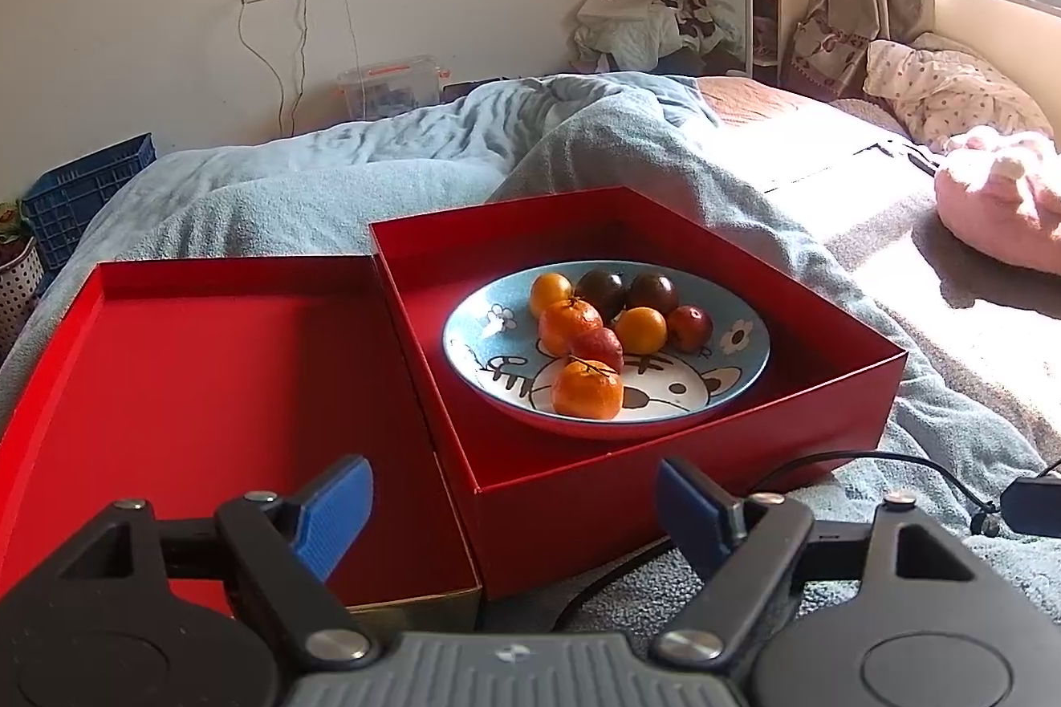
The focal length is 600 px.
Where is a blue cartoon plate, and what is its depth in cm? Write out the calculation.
Pixel: (675, 390)
Opposite edges: (445, 349), (769, 349)
Span in the image = 769 - 445 = 324 px
Actual span ≈ 19.7 cm
Distance = focal length · actual span / span in the image = 600 · 19.7 / 324 = 36.5 cm
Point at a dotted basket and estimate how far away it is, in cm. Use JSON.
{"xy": [6, 296], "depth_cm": 134.5}
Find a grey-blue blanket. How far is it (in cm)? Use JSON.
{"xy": [309, 194], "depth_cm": 56.3}
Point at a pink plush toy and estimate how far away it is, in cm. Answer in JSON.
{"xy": [1000, 205], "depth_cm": 60.8}
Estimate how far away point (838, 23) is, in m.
1.81
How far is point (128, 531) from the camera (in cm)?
8.1
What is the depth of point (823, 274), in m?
0.51
